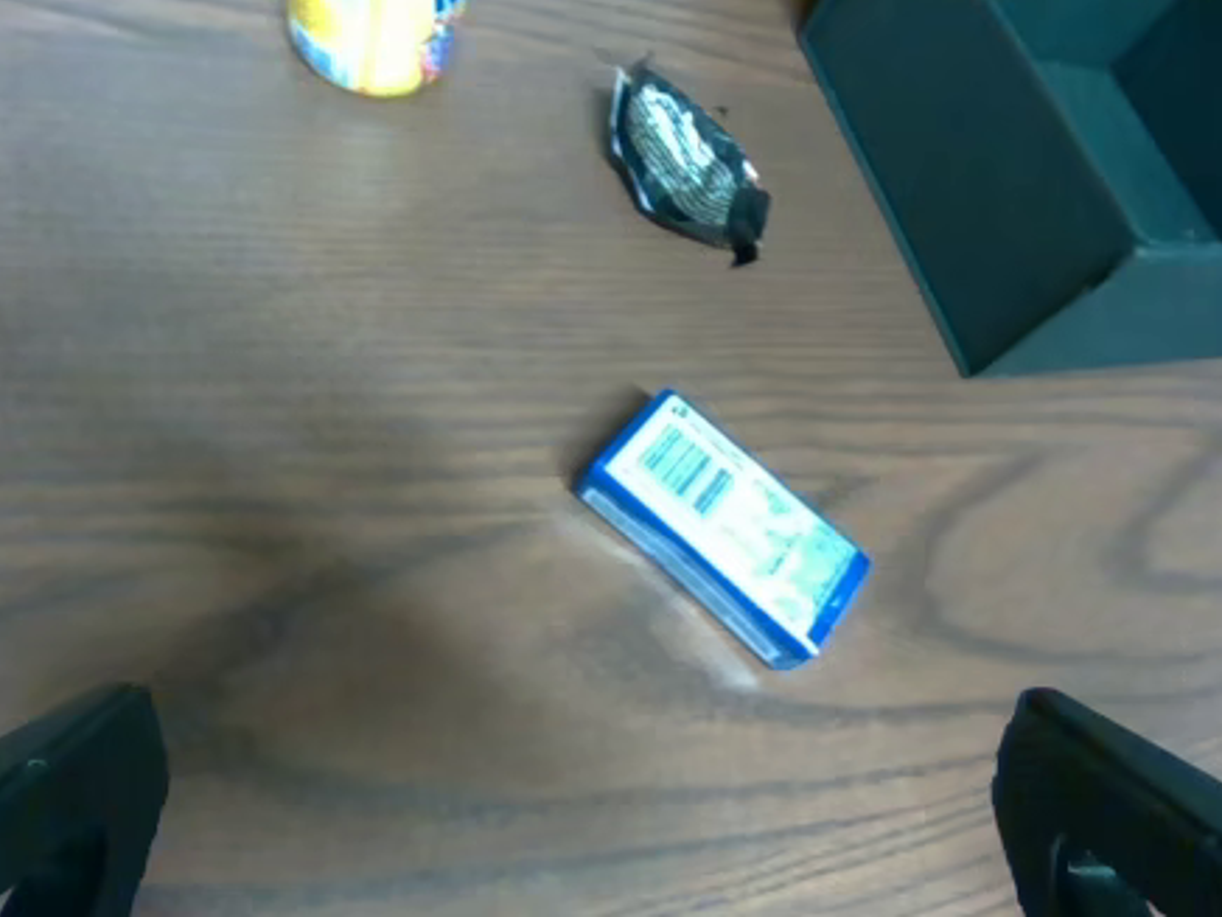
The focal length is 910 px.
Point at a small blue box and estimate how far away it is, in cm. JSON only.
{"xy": [774, 570], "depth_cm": 24.1}
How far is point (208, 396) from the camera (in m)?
0.24
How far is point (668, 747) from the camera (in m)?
0.23
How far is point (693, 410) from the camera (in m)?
0.26
